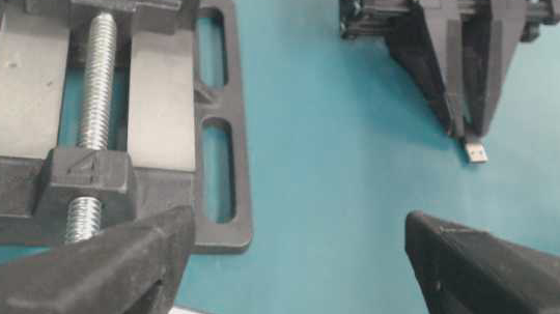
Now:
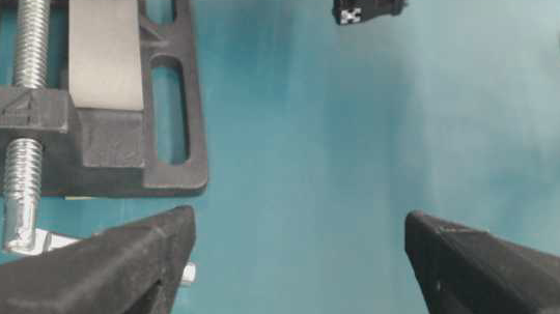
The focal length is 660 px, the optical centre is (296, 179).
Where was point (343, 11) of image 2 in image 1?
moved
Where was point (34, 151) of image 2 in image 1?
[94, 209]
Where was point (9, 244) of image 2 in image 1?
hidden
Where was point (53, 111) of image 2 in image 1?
[114, 171]
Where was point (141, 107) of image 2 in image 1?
[193, 167]
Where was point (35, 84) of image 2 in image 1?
[98, 145]
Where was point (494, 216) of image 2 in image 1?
hidden
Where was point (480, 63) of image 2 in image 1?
[517, 132]
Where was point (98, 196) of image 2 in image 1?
hidden
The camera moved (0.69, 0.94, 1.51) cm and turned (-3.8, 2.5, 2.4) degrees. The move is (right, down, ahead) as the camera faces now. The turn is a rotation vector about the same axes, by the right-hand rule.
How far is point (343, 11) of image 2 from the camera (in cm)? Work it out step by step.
Match in image 1: it moved, so can't triangulate
Depth ≈ 35.5 cm
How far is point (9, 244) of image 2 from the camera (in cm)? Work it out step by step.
Match in image 1: hidden, so can't triangulate
Depth ≈ 24.5 cm
